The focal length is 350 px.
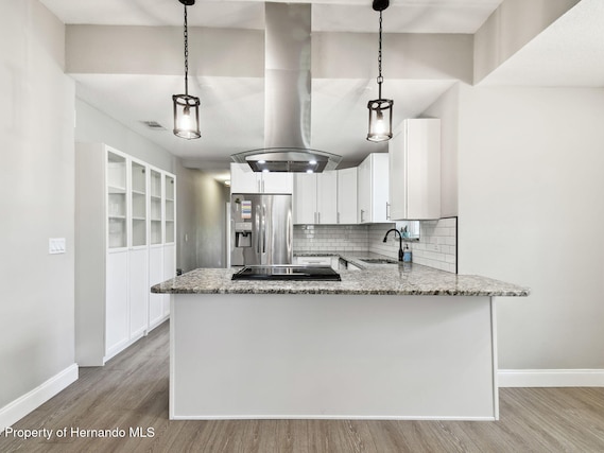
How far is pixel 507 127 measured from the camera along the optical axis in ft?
9.01

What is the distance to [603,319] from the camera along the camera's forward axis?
274 cm

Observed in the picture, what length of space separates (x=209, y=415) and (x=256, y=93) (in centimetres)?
246

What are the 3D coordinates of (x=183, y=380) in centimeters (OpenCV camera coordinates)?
(-73, 94, 216)

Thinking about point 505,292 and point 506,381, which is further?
point 506,381

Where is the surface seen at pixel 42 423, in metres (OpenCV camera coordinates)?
(-1.58, 1.21, 2.15)

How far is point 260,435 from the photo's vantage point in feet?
6.62

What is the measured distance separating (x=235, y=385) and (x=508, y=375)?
208 cm

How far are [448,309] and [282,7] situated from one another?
89.4 inches

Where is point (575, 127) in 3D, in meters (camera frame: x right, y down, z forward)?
(2.12, -0.77, 2.74)

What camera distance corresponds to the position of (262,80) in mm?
2781

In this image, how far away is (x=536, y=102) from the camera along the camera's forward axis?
275cm

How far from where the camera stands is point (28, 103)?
2.32 meters

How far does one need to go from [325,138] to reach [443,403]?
10.5 feet

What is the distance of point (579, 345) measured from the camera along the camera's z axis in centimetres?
274

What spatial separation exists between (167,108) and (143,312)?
220 cm

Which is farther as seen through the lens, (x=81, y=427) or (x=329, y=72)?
(x=329, y=72)

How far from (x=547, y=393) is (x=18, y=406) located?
11.8 feet

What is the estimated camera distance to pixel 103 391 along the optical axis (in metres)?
2.60

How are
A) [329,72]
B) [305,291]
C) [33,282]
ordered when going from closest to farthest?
[305,291], [33,282], [329,72]

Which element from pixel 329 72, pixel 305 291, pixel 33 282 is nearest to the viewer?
pixel 305 291

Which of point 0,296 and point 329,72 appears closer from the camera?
point 0,296

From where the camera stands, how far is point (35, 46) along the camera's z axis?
7.85 feet
